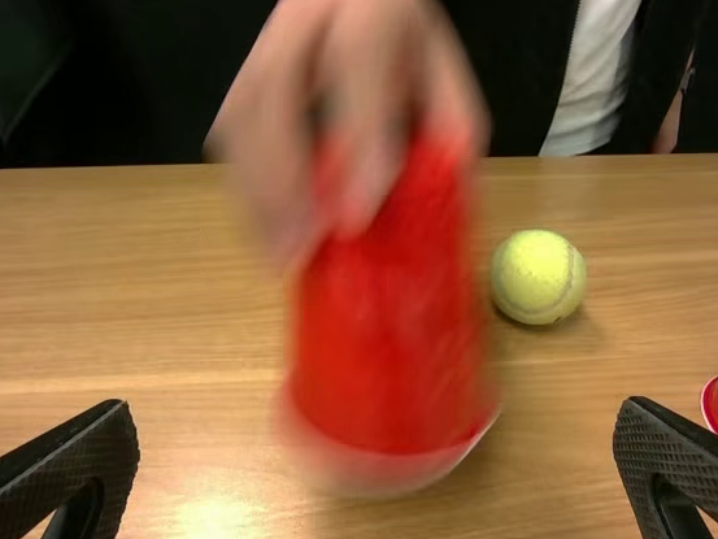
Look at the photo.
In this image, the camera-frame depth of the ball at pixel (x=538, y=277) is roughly 31.2 cm.
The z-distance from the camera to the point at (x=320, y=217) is 17.6 cm.
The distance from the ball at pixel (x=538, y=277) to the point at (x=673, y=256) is 19.0 cm.
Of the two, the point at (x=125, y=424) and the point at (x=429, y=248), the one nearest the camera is the point at (x=125, y=424).
